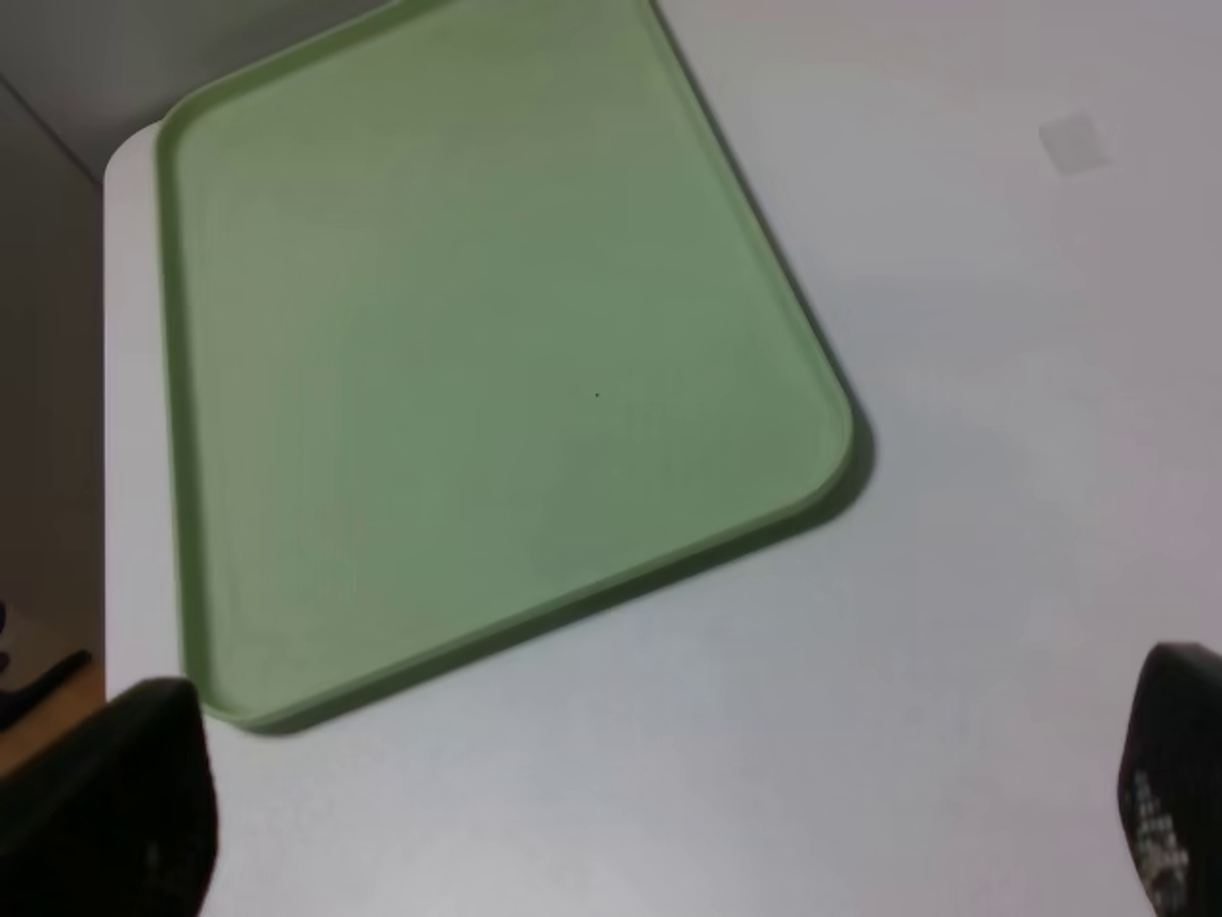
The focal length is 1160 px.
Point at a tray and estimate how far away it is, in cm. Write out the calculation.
Position in the image: (476, 342)
Edges: (170, 436), (748, 205)
Apparent span = √((748 − 170)² + (436 − 205)²) = 622 px
Real span ≈ 26.6 cm
Depth = focal length × real span / apparent span = 1160 × 26.6 / 622 = 49.6 cm
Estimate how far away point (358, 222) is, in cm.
54.9
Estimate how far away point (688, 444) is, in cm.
42.8
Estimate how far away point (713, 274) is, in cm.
46.7
